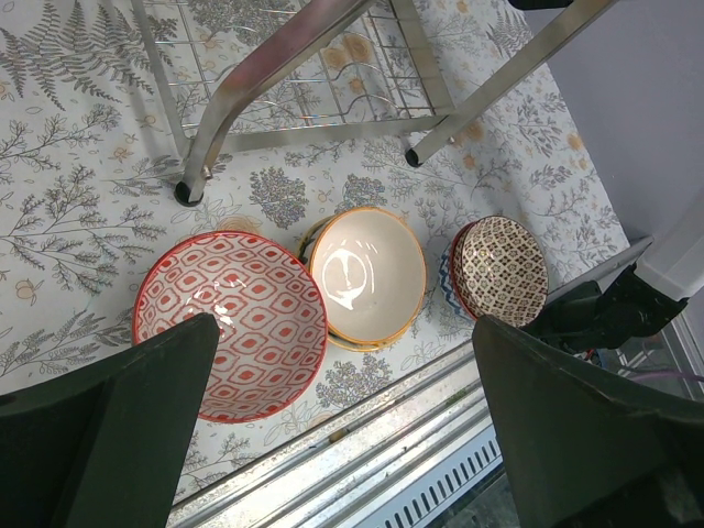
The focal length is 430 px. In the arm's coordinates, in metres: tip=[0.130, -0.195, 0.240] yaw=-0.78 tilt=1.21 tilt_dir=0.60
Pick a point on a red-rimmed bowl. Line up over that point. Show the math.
Red-rimmed bowl: pixel (233, 275)
Where the gripper would land: (233, 360)
Error right in the picture ≈ -0.006 m
Error up in the picture ≈ 0.059 m
Picture right, in the arm's axes = (cos(yaw), sin(yaw)) = (cos(-0.78), sin(-0.78)) = (0.711, -0.703)
Picture up, in the arm's axes = (-sin(yaw), cos(yaw)) = (0.703, 0.711)
Move = error right × picture right + error up × picture up = -0.006 × (0.711, -0.703) + 0.059 × (0.703, 0.711) = (0.037, 0.046) m
Target = tip + move = (0.130, -0.195) + (0.037, 0.046) = (0.167, -0.149) m
Distance to move = √(0.037² + 0.046²) = 0.059 m
Lined up to begin with (within 0.02 m)? 0.059 ≥ 0.02, so no
